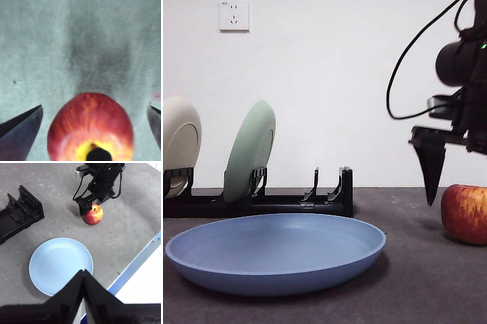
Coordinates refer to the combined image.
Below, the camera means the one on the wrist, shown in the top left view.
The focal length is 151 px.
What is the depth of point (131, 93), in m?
0.163
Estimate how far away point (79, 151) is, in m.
0.109
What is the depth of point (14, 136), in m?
0.088
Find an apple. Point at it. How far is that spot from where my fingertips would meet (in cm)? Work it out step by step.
Where the fingertips would meet: pixel (96, 109), depth ≈ 13.4 cm
Apple: pixel (90, 128), depth ≈ 10.4 cm
Ahead = object depth − fingertip depth = 10.4 − 13.4 = -3.0 cm
Right of the fingertips ≈ -0.4 cm
Down from the fingertips ≈ 0.8 cm
Distance = √(ahead² + right² + down²) = √((-3.0)² + (-0.4)² + 0.8²) = 3.1 cm
